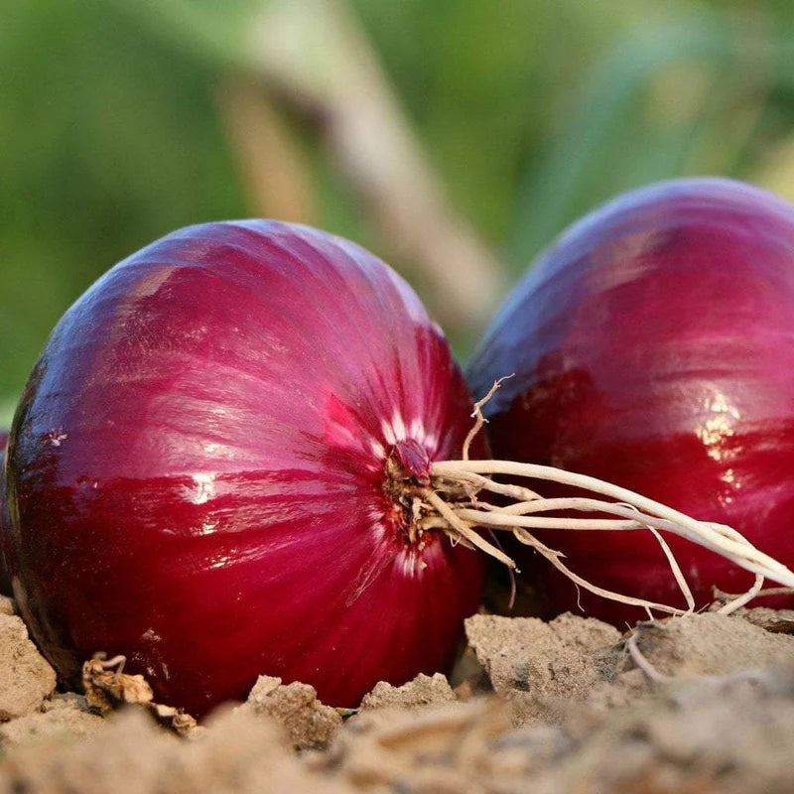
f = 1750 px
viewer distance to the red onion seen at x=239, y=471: 26 centimetres.
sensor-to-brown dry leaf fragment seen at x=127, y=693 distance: 27 centimetres.
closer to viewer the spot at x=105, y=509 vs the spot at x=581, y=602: The spot at x=105, y=509.
